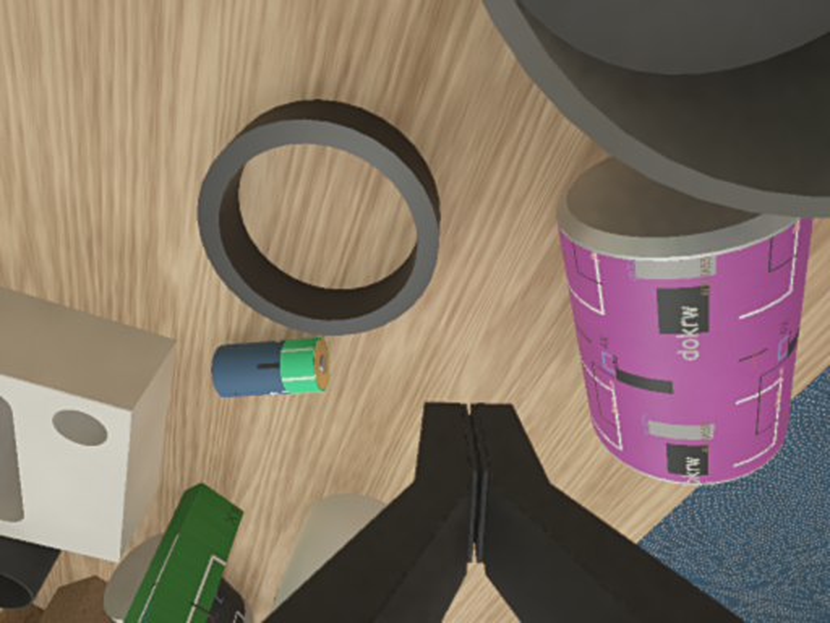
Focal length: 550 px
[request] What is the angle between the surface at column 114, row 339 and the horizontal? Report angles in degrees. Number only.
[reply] 90
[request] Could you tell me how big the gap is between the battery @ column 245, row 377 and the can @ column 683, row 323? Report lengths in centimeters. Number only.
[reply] 11.6
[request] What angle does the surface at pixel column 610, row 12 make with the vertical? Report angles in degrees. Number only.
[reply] 90
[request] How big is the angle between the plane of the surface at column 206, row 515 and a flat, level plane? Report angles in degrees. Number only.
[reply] 90
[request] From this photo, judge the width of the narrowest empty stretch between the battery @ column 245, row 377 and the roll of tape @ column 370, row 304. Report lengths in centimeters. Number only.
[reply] 1.5
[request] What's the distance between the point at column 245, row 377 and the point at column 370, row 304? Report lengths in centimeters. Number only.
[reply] 7.1
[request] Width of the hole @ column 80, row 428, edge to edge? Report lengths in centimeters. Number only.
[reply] 2.4
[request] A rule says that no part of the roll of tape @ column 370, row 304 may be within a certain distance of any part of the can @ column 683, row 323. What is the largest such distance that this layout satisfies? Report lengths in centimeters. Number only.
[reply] 4.2
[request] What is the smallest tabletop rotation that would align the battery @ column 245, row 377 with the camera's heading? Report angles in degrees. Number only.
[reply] 77
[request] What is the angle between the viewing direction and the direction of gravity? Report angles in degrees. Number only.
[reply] 37
